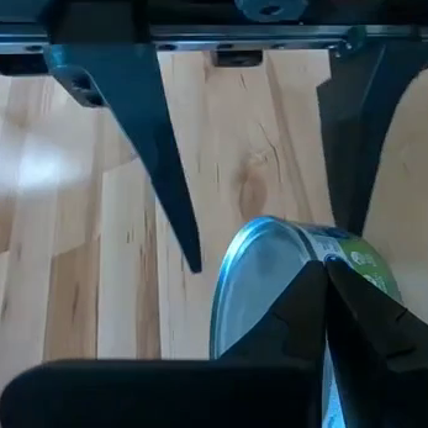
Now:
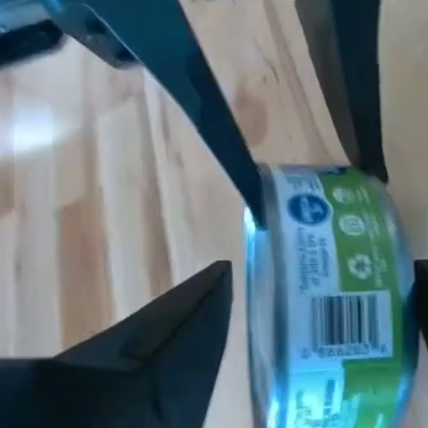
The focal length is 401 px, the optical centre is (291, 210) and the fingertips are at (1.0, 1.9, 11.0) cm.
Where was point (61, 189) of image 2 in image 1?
[60, 236]
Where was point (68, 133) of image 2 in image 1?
[75, 181]
